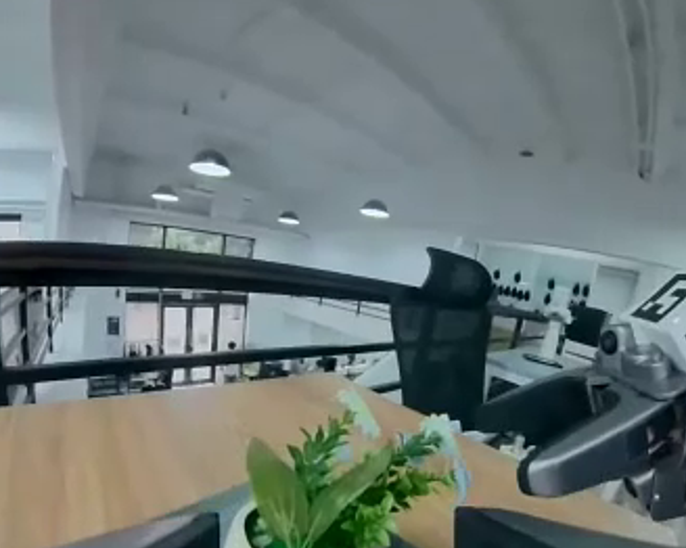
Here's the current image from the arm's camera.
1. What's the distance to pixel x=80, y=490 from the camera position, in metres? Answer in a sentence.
From the viewpoint of this photo, pixel x=80, y=490 is 0.223 metres away.
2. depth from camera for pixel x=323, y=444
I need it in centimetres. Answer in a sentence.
The camera sees pixel x=323, y=444 at a depth of 18.0 centimetres.
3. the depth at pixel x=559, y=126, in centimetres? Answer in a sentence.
Pixel x=559, y=126 has a depth from the camera of 404.5 centimetres.
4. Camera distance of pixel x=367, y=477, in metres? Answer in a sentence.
Measured from the camera, pixel x=367, y=477 is 0.165 metres away.
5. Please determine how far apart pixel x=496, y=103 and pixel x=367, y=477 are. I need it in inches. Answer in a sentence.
In the real scene, pixel x=496, y=103 and pixel x=367, y=477 are separated by 197.0 inches, point to point.
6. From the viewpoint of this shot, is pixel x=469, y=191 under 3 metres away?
No
